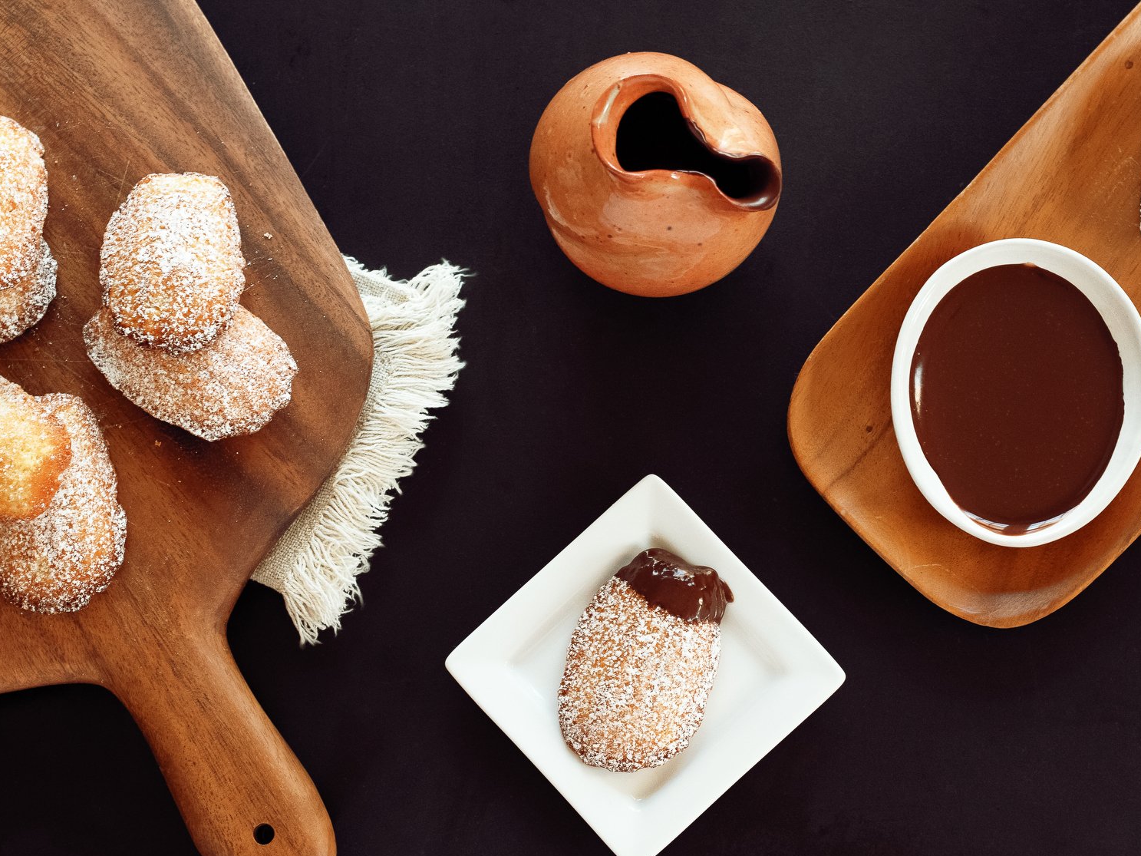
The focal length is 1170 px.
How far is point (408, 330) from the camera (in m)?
0.543
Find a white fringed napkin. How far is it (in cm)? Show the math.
Location: (374, 448)
Edge pixels: (303, 642), (445, 262)
Span in pixels = √((445 − 303)² + (642 − 262)²) = 406 px
Real span ≈ 18.9 cm
Depth = focal length × real span ÷ span in pixels = 1170 × 18.9 ÷ 406 = 54.5 cm
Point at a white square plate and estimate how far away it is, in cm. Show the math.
Location: (735, 703)
Edge pixels: (470, 636), (816, 709)
Span in pixels = √((816 − 470)² + (709 − 636)²) = 354 px
Real span ≈ 16.0 cm
Depth = focal length × real span ÷ span in pixels = 1170 × 16.0 ÷ 354 = 52.9 cm
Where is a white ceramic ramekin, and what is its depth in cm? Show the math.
Location: (1128, 355)
Edge pixels: (1025, 545), (1037, 239)
Span in pixels = √((1037 − 1025)² + (545 − 239)²) = 306 px
Real span ≈ 13.1 cm
Depth = focal length × real span ÷ span in pixels = 1170 × 13.1 ÷ 306 = 50.1 cm
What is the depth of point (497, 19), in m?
0.564
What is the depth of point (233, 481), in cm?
50.6
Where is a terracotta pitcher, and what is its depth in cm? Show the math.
Location: (654, 174)
Edge pixels: (545, 110), (760, 236)
Span in pixels = √((760 − 545)² + (236 − 110)²) = 249 px
Real span ≈ 9.5 cm
Depth = focal length × real span ÷ span in pixels = 1170 × 9.5 ÷ 249 = 44.6 cm
